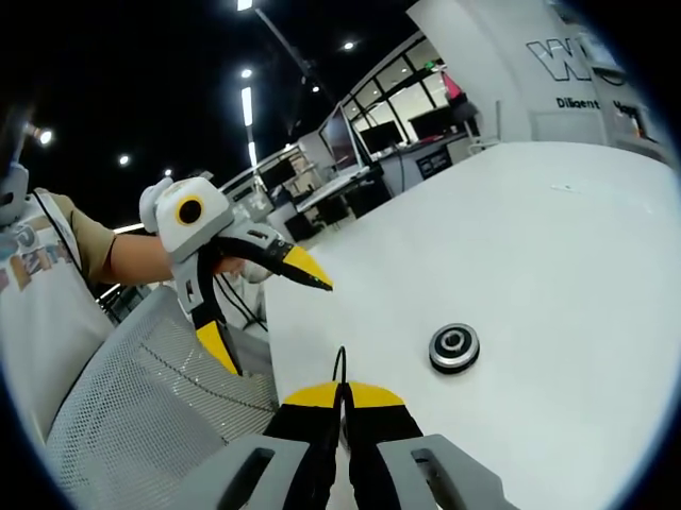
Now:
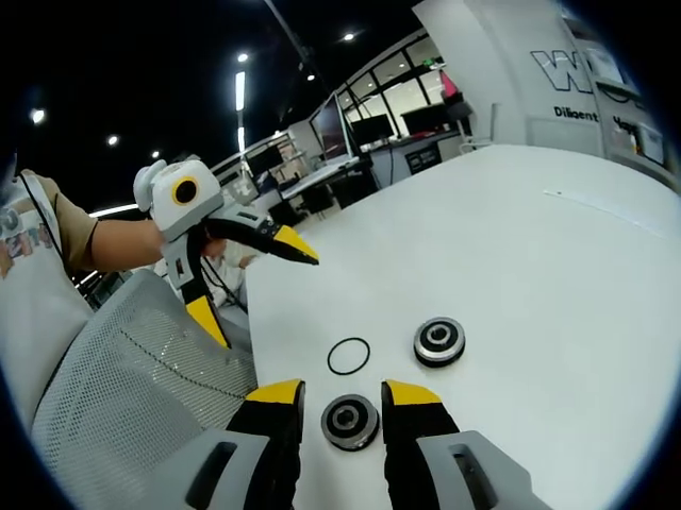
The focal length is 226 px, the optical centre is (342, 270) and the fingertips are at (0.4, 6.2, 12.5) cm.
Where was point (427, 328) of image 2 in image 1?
[441, 335]
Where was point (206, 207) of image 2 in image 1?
[214, 226]
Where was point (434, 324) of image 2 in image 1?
[448, 331]
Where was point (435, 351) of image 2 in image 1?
[450, 357]
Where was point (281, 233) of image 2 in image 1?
[291, 254]
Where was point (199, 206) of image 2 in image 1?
[206, 226]
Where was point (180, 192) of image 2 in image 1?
[184, 213]
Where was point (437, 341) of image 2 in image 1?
[452, 347]
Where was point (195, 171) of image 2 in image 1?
[199, 190]
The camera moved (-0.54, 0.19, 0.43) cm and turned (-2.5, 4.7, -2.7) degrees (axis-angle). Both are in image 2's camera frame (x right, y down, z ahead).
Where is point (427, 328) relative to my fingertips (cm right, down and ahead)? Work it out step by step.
Same point in image 1: (441, 335)
Lens distortion: too large to triangulate
Depth ≈ 17.2 cm
Right of the camera ≈ 6.9 cm
Down from the camera ≈ 4.8 cm
Offset = (right, down, depth) - fingertips = (6.9, 4.8, 17.2) - (0.4, 6.2, 12.5) = (6.5, -1.4, 4.7) cm
If I closed now, would that point be between the fingertips? no
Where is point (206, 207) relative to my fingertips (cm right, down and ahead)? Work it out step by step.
Same point in image 1: (214, 226)
Lens distortion: too large to triangulate
Depth ≈ 19.2 cm
Right of the camera ≈ -13.7 cm
Down from the camera ≈ -6.3 cm
Offset = (right, down, depth) - fingertips = (-13.7, -6.3, 19.2) - (0.4, 6.2, 12.5) = (-14.1, -12.5, 6.7) cm
If I closed now, would that point be between the fingertips? no
